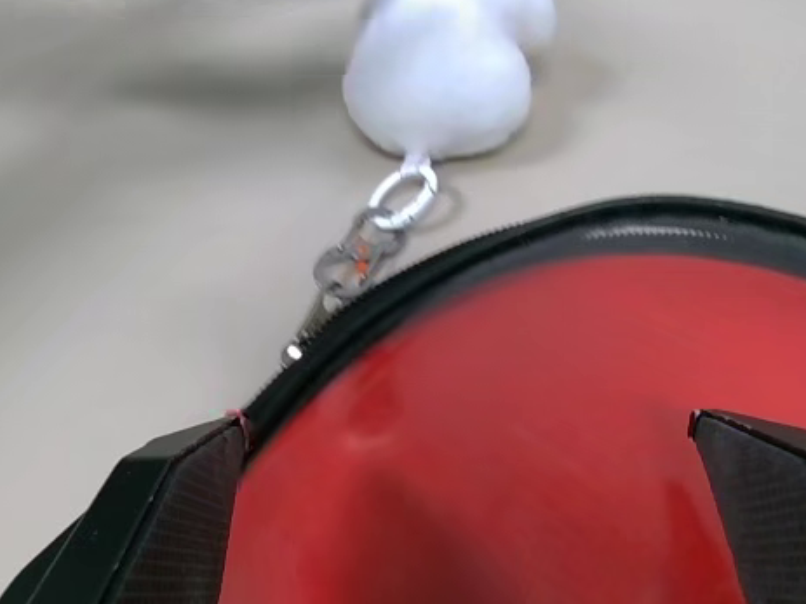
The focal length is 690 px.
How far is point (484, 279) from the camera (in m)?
0.147
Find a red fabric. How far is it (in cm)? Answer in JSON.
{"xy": [483, 582], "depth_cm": 11.1}
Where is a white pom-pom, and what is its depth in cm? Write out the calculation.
Location: (436, 86)
Edges: (352, 61), (526, 61)
Span in pixels = 526 - 352 = 174 px
True span: about 4.9 cm
Depth = focal length * true span / span in pixels = 690 * 4.9 / 174 = 19.4 cm
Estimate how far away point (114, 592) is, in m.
0.060
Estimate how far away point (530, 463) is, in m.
0.117
